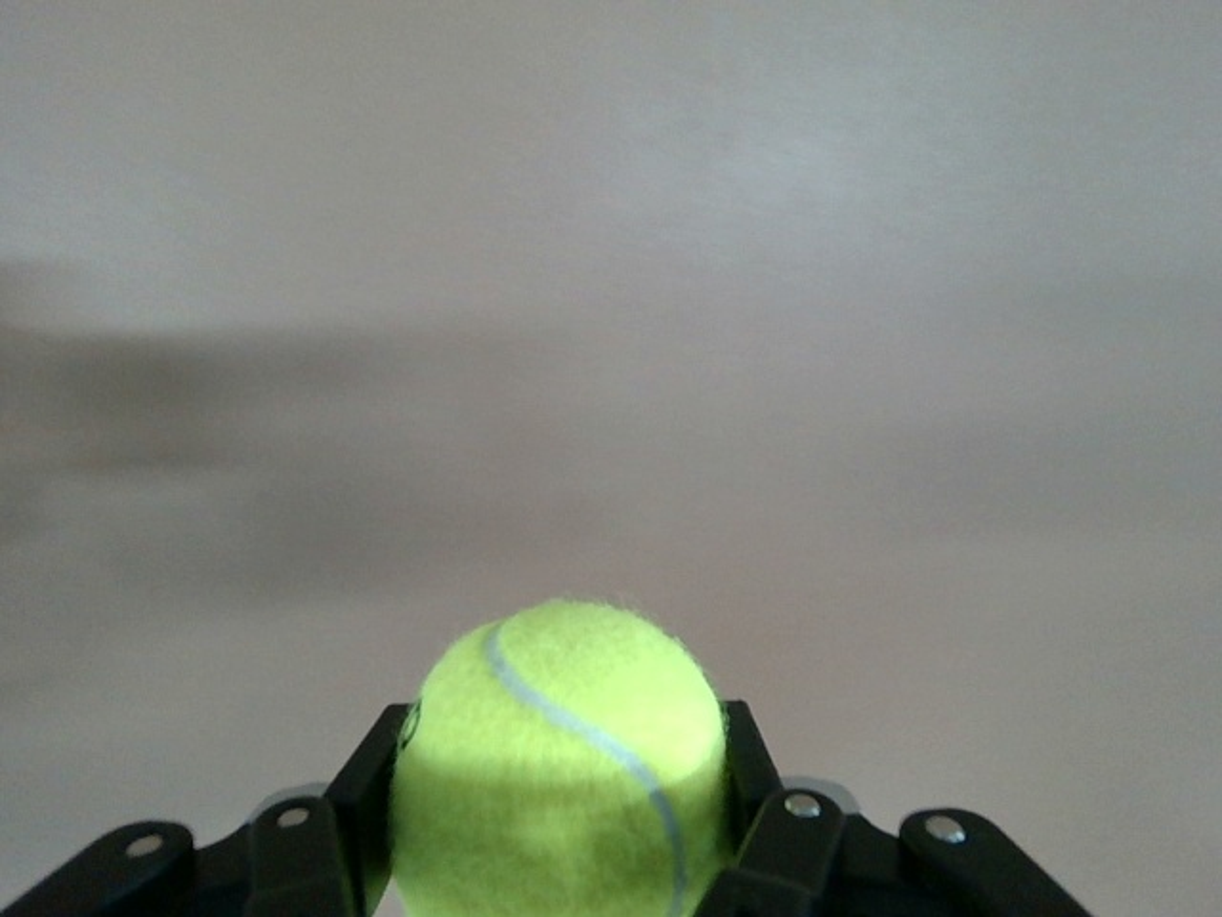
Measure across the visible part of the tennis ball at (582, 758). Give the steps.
True size: about 5.7 cm
Opposite edges: (398, 758), (724, 758)
Apparent size = 724 - 398 = 326 px
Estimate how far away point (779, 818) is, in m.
0.109
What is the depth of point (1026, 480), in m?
0.441
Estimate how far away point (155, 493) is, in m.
0.403
